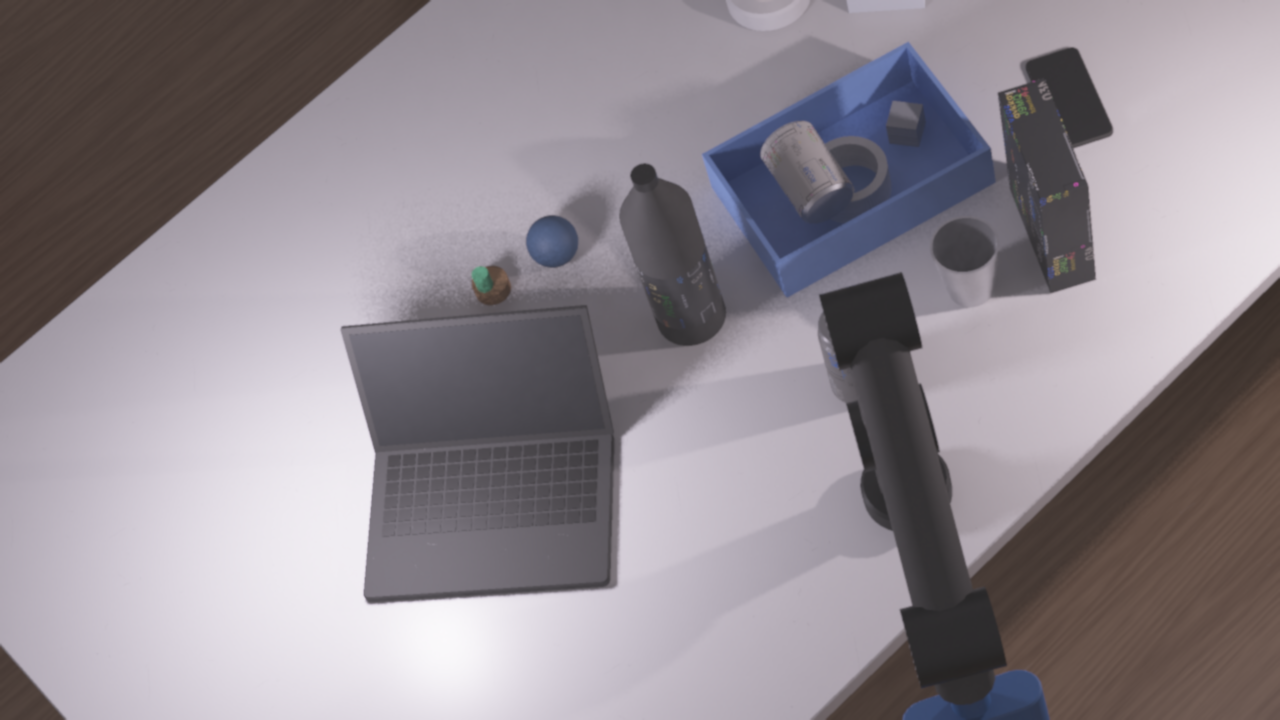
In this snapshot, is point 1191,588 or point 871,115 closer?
point 871,115

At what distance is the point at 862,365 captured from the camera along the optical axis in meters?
2.54

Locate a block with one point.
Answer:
(905,124)

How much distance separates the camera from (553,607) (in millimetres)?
3001

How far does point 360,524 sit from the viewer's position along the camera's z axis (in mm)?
3110

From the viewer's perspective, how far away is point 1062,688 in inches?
146.09

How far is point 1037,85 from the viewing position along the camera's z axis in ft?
9.82

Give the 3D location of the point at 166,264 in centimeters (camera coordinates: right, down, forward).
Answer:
(-62.5, -12.6, 337.0)

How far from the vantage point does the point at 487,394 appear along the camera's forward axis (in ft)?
10.09

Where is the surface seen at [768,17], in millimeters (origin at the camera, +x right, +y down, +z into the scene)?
(168, -448, 3344)

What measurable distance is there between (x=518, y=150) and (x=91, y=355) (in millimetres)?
616

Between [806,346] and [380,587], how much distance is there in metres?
0.59

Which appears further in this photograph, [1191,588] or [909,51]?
[1191,588]

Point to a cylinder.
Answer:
(482,279)

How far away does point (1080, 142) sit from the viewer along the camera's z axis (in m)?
3.18

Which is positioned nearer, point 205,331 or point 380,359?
point 380,359

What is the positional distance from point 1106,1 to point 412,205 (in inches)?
36.86

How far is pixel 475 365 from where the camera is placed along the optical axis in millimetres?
3053

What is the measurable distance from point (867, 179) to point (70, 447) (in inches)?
42.01
